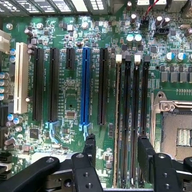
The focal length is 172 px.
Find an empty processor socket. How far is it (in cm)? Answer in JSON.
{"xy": [183, 132], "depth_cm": 19.6}
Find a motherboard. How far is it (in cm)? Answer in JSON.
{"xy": [68, 95], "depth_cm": 21.4}
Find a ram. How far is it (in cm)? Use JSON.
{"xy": [116, 117], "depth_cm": 20.4}
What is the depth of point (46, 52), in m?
0.216
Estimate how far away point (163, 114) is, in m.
0.197
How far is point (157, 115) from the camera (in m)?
0.200
